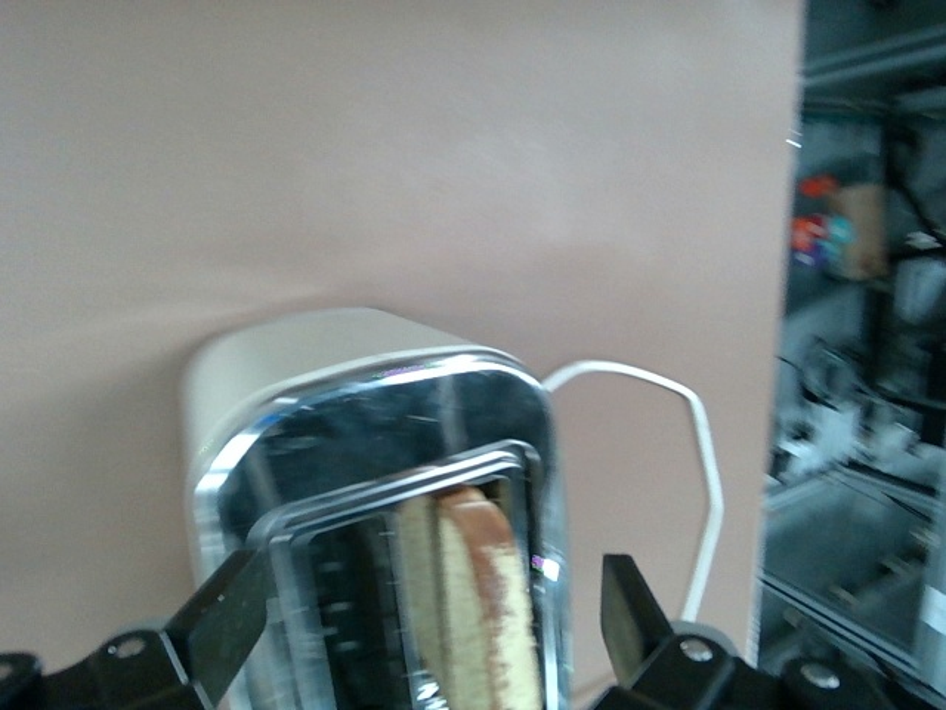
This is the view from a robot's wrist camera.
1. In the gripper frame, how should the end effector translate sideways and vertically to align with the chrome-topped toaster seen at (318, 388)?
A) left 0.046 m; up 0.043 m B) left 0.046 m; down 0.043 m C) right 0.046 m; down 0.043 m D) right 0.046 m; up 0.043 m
A) left 0.046 m; up 0.043 m
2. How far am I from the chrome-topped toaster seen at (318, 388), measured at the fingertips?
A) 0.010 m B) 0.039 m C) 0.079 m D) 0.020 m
C) 0.079 m
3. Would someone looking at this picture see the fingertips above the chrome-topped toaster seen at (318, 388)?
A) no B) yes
A) no
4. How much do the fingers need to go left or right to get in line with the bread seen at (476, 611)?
right 0.011 m
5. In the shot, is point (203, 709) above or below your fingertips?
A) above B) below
B) below
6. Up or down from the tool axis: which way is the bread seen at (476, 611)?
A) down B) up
A) down
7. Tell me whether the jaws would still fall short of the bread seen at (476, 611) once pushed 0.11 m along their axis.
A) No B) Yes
A) No
